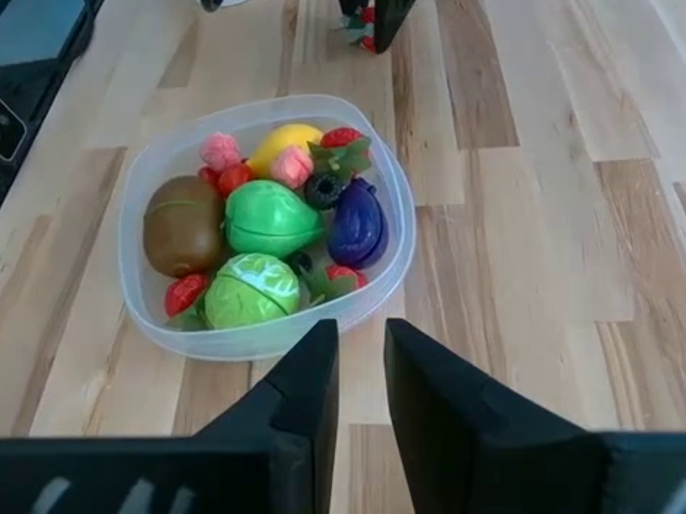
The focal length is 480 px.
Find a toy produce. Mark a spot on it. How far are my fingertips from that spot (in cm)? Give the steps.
Where the fingertips would meet: at (369, 340), depth: about 10.9 cm
Toy produce: at (252, 294), depth: about 25.3 cm
Ahead = object depth - fingertip depth = 25.3 - 10.9 = 14.4 cm
Right of the fingertips: about -4.8 cm
Down from the fingertips: about 0.0 cm
Total distance = sqrt(ahead^2 + right^2 + down^2) = sqrt(14.4^2 + (-4.8)^2 + 0.0^2) = 15.2 cm
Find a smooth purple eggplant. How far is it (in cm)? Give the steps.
Position in the image: (357, 243)
Edges: (351, 266), (371, 187)
Apparent span = sqrt((371 - 351)^2 + (266 - 187)^2) = 81 px
True span: about 5.0 cm
Depth = focal length * true span / apparent span = 480 * 5.0 / 81 = 29.6 cm
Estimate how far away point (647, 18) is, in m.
0.39
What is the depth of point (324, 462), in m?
0.07
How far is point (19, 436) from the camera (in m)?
0.28
